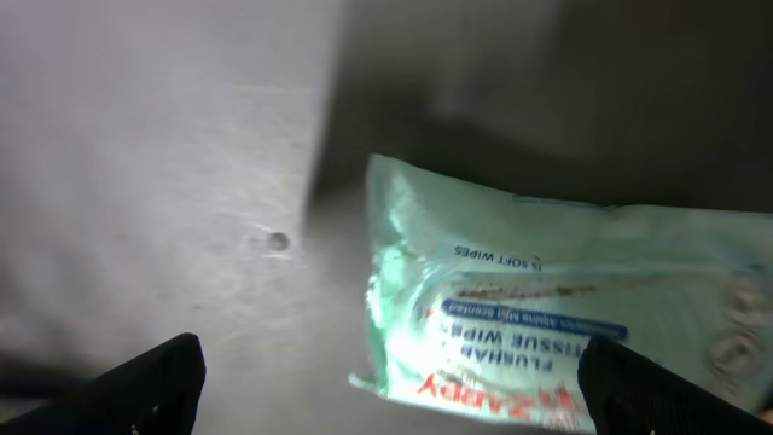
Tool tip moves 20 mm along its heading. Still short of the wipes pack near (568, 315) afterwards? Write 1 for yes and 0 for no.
0

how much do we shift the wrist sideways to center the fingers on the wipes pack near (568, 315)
right 47 mm

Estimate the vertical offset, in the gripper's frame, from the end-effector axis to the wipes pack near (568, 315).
up 6 mm

